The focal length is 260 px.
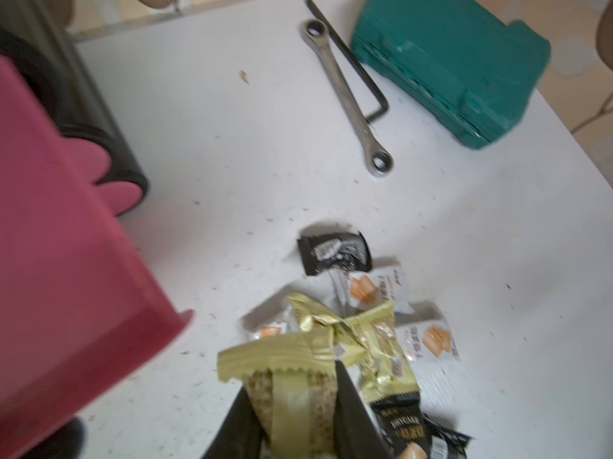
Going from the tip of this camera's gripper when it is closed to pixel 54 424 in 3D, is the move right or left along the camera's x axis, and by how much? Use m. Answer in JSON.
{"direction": "left", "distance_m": 0.112}

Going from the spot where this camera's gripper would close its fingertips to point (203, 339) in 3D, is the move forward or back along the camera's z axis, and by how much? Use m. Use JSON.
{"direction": "forward", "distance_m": 0.145}

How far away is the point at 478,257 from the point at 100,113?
41.3 centimetres

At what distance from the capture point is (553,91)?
1.533ft

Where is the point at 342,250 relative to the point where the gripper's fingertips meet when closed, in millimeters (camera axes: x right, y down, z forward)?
(40, -29, 171)

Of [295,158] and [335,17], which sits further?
[335,17]

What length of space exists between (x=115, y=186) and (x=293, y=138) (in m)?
0.190

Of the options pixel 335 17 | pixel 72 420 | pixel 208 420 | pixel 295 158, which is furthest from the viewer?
pixel 335 17

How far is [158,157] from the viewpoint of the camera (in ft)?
0.891

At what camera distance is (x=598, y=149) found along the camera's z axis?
17.79 inches

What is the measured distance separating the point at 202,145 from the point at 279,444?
0.283 meters

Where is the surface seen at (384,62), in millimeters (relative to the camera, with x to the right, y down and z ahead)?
(101, -205, 338)

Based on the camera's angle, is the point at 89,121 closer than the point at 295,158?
Yes

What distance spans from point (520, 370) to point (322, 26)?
472mm

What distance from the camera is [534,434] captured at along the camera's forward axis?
28.7 cm

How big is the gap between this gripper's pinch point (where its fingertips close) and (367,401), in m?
0.211

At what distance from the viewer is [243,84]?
31.5 cm

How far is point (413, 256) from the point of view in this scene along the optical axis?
12.16 inches

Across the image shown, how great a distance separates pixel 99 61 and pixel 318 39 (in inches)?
10.49

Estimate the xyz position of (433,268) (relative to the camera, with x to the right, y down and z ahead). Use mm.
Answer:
(150, 43, 310)

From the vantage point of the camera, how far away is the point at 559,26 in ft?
1.408

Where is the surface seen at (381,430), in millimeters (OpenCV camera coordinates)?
(73, 186, 257)

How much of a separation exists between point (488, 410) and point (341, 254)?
0.226m

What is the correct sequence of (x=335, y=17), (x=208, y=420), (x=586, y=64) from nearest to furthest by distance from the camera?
(x=208, y=420), (x=335, y=17), (x=586, y=64)

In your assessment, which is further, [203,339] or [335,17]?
[335,17]

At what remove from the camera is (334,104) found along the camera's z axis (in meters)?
0.336

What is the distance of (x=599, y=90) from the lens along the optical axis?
42.5 cm
